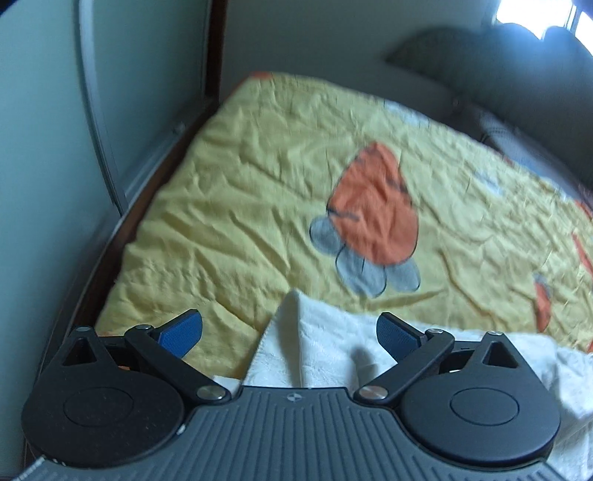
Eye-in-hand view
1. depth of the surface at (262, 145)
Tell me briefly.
The camera is 27.0 cm from the surface at (262, 145).
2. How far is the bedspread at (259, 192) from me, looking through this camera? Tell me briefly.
22.8 cm, roughly.
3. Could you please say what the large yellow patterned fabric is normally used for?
It looks like a bedspread, which is normally used to cover a bed.
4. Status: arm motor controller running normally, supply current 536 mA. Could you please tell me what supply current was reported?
536 mA
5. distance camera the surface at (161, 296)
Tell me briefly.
Estimated at 15.7 cm.
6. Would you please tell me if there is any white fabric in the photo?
Yes, there is.
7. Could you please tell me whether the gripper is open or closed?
The gripper is open, with its two fingers spread well apart.
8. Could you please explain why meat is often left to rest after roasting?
Resting lets the juices settle back into the meat, so it stays moist when it is cut.
